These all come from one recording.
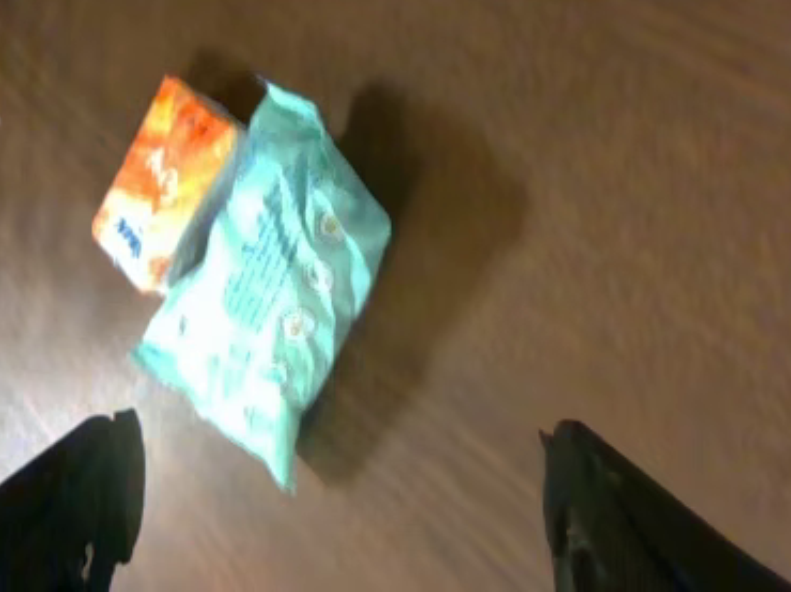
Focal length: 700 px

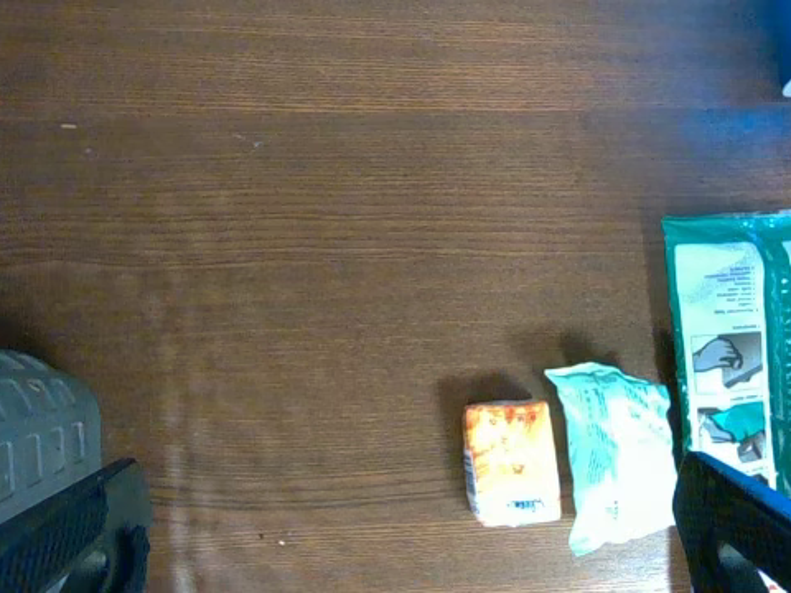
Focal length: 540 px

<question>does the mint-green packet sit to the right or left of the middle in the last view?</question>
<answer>Right</answer>
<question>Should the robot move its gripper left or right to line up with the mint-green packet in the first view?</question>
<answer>Left</answer>
